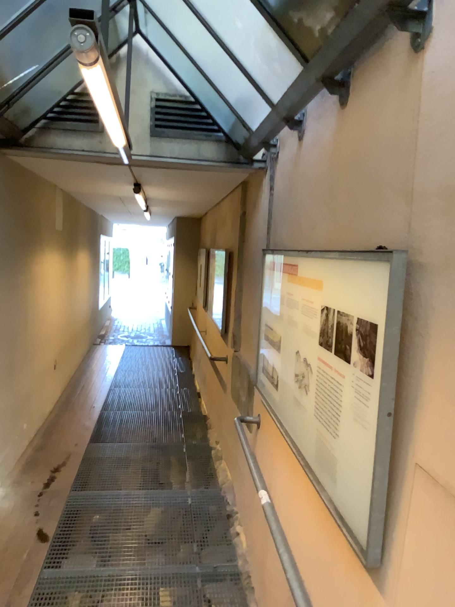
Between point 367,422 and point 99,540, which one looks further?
point 99,540

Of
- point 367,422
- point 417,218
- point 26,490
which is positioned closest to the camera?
point 417,218

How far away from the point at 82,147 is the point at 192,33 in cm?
129

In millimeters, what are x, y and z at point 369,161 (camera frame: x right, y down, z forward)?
(475, -472, 1685)

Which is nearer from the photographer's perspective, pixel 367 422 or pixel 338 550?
pixel 367 422

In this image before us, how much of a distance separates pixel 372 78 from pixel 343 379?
1.01m

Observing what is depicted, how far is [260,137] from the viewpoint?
302 centimetres

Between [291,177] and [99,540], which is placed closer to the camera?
[291,177]

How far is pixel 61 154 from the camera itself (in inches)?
146

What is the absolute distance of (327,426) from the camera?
1.83 m

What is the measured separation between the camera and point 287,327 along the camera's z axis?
8.14ft

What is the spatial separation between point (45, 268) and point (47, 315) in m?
0.47

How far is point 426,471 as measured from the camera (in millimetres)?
1218

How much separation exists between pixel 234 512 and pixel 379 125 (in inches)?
124

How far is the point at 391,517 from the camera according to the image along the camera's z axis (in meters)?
1.38

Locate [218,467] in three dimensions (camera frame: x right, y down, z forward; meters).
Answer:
(-0.09, 1.48, 4.50)

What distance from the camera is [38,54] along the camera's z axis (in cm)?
268

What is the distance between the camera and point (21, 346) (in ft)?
14.3

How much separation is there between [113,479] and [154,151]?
266 cm

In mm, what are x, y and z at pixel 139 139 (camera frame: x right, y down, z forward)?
(-636, -1160, 3596)

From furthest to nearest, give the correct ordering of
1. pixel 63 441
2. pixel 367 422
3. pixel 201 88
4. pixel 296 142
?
1. pixel 63 441
2. pixel 201 88
3. pixel 296 142
4. pixel 367 422

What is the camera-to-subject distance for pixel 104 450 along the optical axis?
4.68 metres

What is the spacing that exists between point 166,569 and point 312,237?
87.9 inches
